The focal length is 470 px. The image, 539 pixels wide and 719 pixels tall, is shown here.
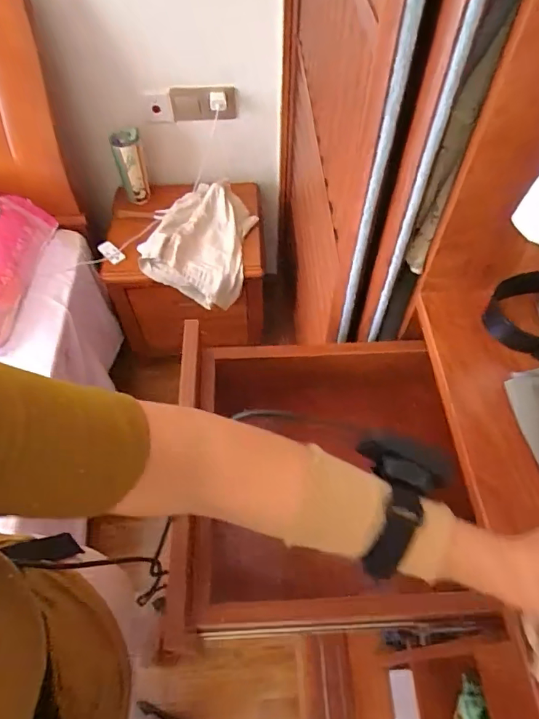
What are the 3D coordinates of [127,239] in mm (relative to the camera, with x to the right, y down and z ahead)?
(-346, -292, 1157)

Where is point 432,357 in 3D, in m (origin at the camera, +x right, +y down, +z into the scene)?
(0.195, -0.002, 0.569)

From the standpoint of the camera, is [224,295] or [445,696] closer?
[445,696]

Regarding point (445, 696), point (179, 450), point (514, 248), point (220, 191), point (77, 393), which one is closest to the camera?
point (77, 393)

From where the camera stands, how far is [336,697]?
1020 millimetres

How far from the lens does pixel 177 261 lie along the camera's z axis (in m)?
1.112

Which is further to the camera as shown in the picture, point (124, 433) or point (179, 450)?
point (179, 450)

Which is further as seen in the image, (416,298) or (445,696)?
(445,696)

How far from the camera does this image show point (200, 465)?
30.5cm

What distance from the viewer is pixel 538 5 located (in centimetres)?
30.7

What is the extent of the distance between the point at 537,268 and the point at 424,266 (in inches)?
4.77

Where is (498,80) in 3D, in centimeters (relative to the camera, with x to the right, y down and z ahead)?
(16.8, -20.5, 34.8)

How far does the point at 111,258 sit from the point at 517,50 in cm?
95.9

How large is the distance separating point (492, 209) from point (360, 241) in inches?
4.95

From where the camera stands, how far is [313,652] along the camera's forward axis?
107.9 centimetres

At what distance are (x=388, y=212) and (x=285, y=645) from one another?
3.412ft

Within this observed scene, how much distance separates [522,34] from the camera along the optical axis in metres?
0.321

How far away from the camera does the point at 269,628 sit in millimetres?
491

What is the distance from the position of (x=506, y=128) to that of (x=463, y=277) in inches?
6.78

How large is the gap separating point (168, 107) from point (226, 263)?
38.9cm

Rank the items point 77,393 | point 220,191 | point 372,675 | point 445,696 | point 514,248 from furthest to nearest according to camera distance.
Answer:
point 220,191 → point 372,675 → point 445,696 → point 514,248 → point 77,393

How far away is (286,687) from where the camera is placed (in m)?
1.067

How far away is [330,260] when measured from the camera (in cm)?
127.0
